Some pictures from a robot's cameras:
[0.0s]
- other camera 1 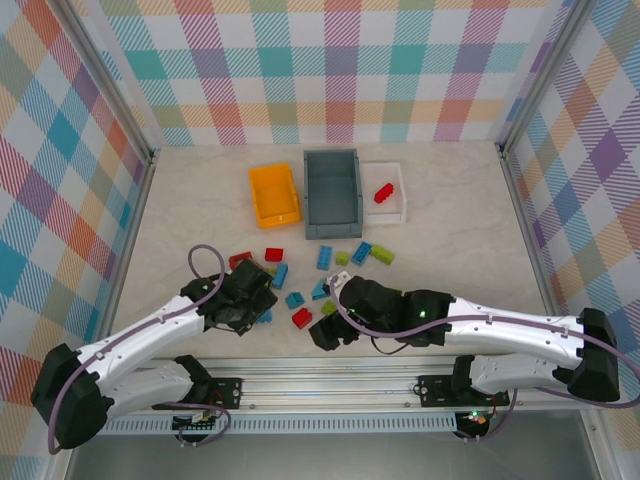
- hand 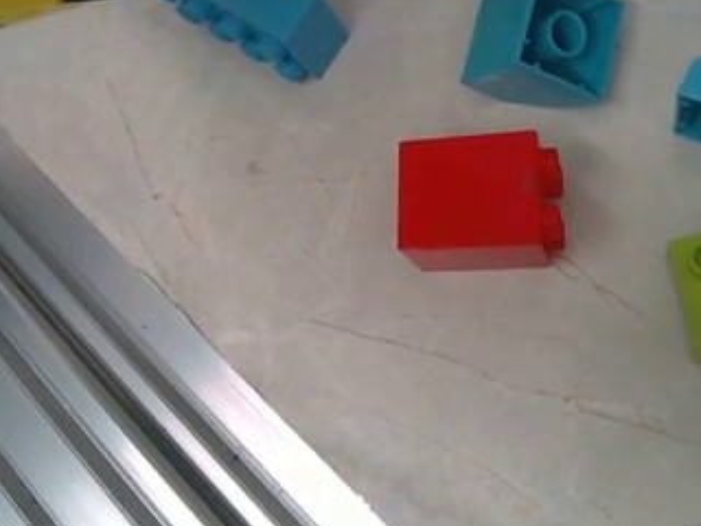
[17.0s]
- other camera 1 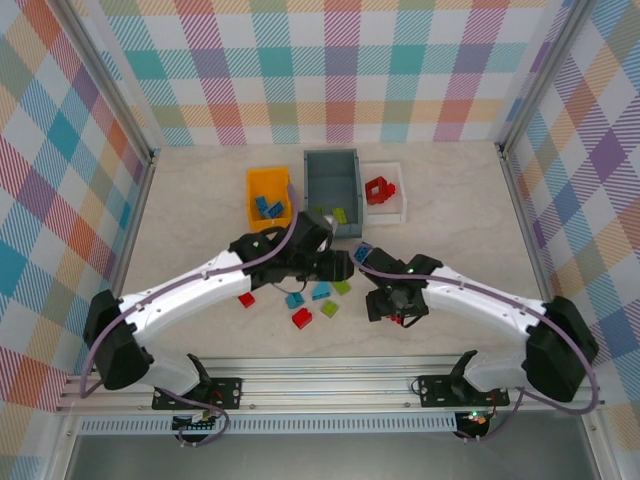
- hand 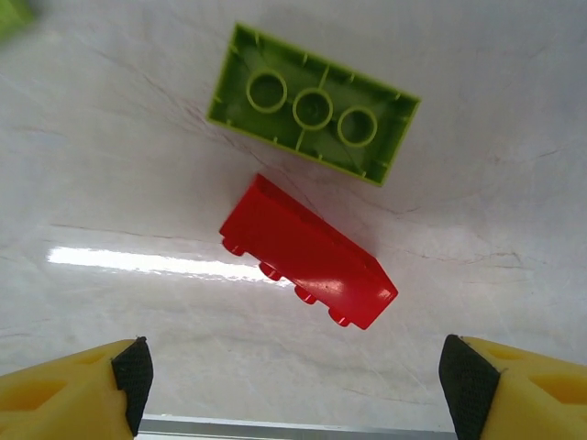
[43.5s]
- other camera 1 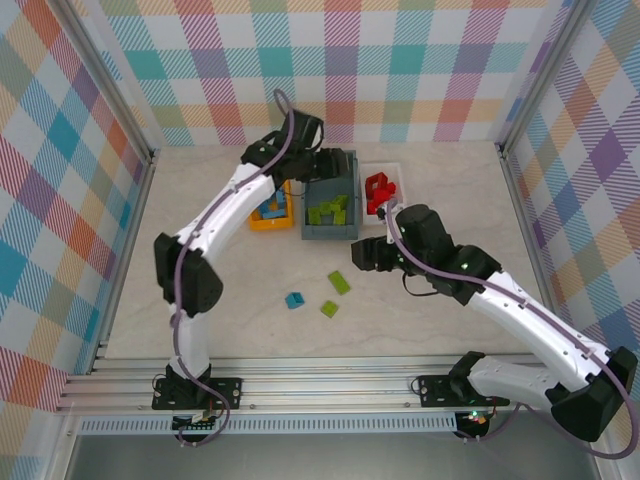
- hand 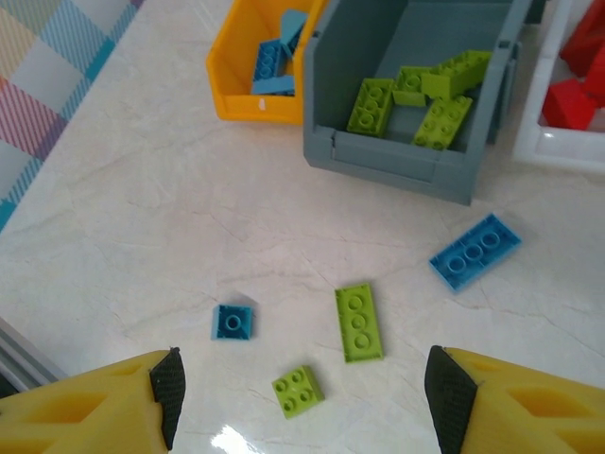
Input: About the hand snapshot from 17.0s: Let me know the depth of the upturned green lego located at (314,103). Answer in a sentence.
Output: The upturned green lego located at (314,103) sits 122 millimeters from the camera.
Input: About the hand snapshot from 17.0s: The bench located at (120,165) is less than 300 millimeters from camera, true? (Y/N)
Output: Y
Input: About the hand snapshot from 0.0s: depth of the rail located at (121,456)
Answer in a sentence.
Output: The range from the camera to the rail located at (121,456) is 285 millimeters.
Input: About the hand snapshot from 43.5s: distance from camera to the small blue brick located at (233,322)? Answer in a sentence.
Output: Relative to the camera, the small blue brick located at (233,322) sits at a depth of 353 millimeters.
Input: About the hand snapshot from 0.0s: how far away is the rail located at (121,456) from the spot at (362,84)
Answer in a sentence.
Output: The 3D distance between the spot at (362,84) and the rail located at (121,456) comes to 148 millimeters.
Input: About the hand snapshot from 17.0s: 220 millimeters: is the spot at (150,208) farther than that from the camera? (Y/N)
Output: N
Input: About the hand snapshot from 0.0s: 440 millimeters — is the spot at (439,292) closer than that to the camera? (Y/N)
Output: Y
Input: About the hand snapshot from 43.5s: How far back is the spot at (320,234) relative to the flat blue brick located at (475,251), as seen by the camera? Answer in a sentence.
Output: The difference in camera distance, the spot at (320,234) minus the flat blue brick located at (475,251), is 77 millimeters.
